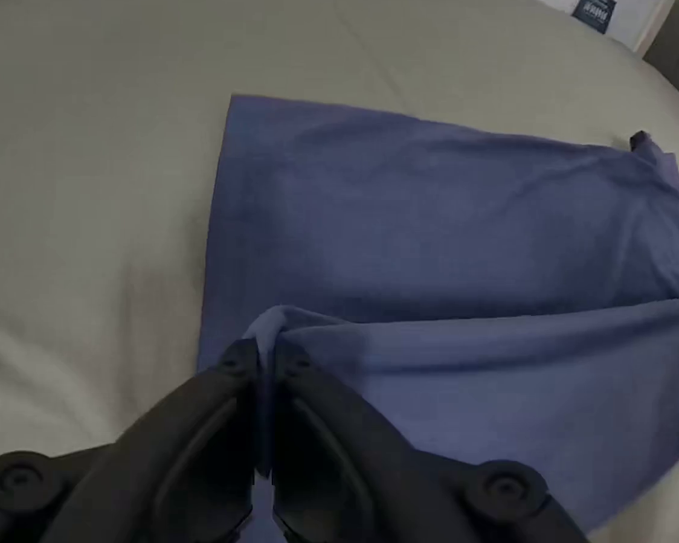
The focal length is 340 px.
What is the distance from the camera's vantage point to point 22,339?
0.120 metres

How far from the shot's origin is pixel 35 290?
13.1 cm

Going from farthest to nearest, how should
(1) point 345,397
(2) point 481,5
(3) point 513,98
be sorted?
(2) point 481,5 → (3) point 513,98 → (1) point 345,397

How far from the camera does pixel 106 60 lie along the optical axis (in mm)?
203

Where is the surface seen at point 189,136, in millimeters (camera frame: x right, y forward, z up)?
(-95, 192, 85)

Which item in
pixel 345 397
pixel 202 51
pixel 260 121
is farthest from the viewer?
pixel 202 51

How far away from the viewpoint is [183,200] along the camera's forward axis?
0.572 feet

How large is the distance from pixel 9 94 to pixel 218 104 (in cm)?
19.5

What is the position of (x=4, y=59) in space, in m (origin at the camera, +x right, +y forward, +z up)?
(-0.327, 0.175, 0.198)

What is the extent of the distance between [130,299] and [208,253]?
47 millimetres

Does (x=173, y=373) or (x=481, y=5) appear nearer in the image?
(x=173, y=373)

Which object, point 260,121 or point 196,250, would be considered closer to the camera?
point 196,250

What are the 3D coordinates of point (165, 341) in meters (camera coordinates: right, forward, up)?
(-0.079, 0.145, -0.036)

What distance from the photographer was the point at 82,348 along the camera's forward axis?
0.131 meters

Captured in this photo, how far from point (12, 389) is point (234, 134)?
0.197 metres

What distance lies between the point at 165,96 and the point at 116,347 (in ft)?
0.585

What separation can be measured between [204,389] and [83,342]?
99mm

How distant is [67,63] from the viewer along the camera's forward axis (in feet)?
0.630

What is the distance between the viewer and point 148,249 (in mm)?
158

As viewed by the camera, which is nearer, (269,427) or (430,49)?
(269,427)

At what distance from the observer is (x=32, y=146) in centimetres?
15.6

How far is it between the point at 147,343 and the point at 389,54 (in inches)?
12.56

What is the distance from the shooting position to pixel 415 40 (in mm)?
317
